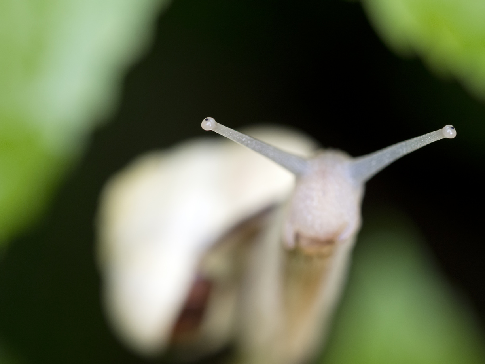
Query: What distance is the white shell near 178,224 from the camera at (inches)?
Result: 2.6 inches
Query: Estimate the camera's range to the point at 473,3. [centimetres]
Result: 5.4 centimetres
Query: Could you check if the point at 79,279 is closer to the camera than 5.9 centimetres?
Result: no
